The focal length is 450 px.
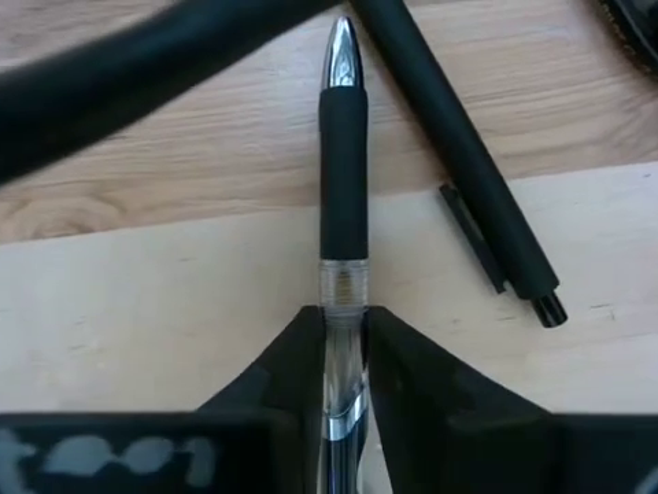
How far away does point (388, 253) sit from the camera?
0.115 meters

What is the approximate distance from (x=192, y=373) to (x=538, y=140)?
10.8cm

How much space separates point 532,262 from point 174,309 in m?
0.090

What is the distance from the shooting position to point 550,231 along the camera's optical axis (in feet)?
0.384

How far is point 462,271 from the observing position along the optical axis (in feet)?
0.384

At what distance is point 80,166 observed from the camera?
0.354 feet

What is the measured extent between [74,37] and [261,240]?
6.6 cm

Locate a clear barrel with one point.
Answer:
(343, 206)

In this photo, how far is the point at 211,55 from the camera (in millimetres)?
105

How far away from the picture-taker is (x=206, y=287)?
11.4 cm

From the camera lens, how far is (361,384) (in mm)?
105

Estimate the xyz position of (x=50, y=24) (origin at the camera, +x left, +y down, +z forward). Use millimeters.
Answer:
(67, -54, 103)

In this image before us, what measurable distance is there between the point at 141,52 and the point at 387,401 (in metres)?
0.095

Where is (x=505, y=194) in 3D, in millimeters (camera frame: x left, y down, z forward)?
(-42, -13, 107)

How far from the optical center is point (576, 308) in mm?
120
